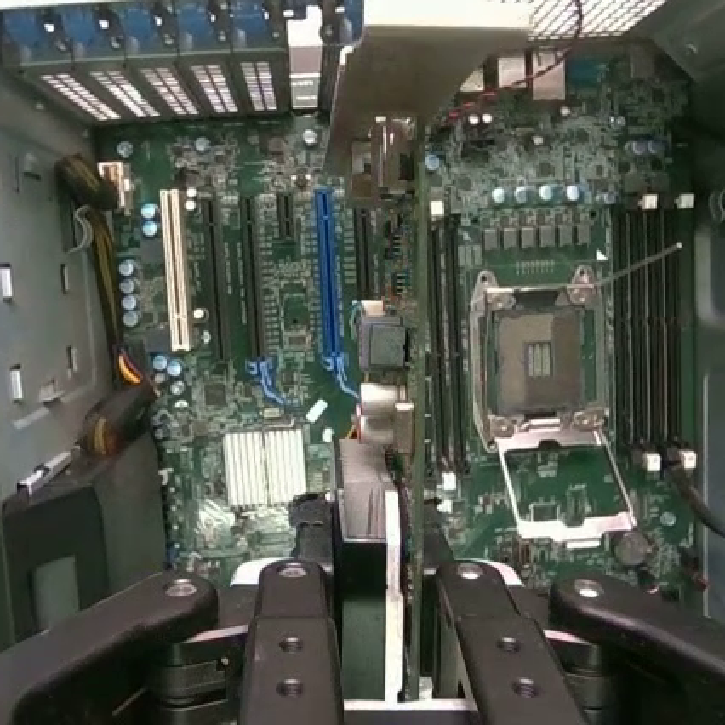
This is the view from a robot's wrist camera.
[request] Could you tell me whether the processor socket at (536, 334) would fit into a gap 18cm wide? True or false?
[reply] true
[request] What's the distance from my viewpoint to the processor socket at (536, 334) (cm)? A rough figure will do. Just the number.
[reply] 38
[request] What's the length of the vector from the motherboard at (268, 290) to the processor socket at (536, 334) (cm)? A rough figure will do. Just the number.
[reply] 15
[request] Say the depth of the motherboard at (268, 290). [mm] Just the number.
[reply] 370
